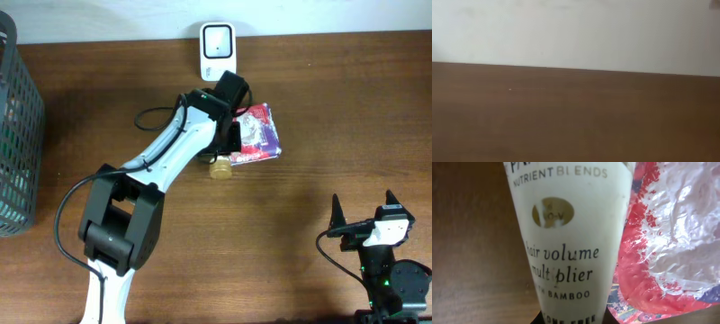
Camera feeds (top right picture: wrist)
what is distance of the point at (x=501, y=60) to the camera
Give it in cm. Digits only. 62.4
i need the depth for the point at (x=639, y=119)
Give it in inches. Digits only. 19.9
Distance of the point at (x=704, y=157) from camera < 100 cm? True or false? true
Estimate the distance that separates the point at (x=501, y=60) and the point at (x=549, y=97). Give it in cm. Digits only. 15.4
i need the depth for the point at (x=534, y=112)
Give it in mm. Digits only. 480
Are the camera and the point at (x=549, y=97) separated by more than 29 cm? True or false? true
